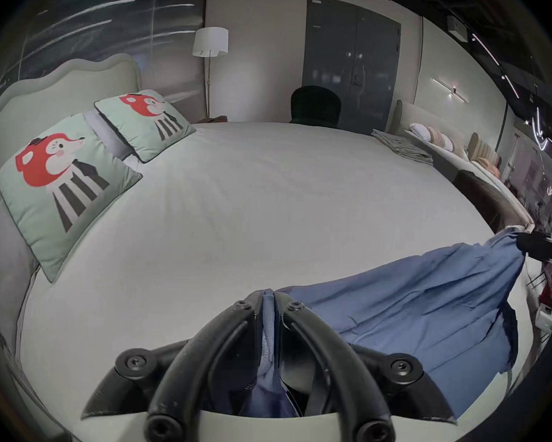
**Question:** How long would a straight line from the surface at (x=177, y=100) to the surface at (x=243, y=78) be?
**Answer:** About 38.2 in.

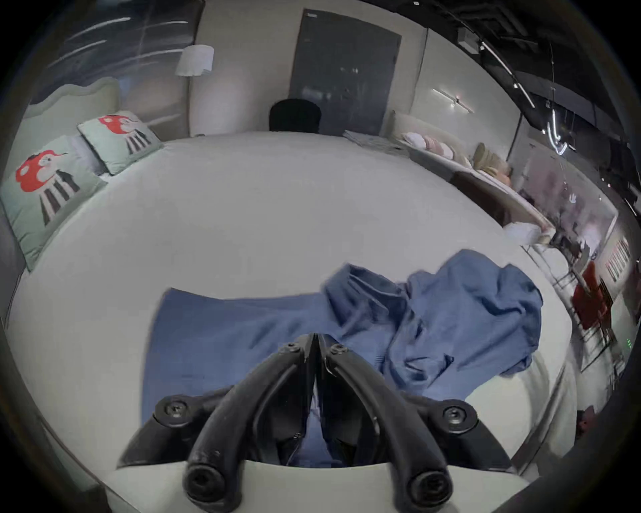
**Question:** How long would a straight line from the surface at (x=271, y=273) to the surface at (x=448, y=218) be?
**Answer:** About 16.3 in.

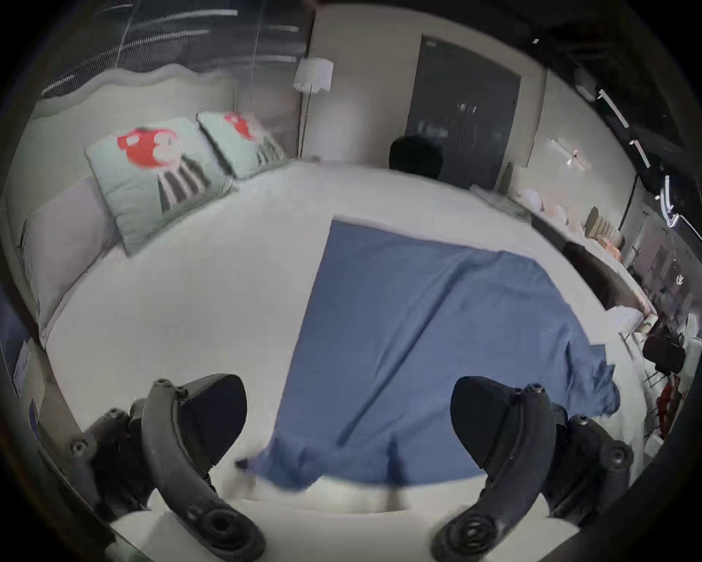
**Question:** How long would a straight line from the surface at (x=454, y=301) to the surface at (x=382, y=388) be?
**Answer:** About 7.2 in.

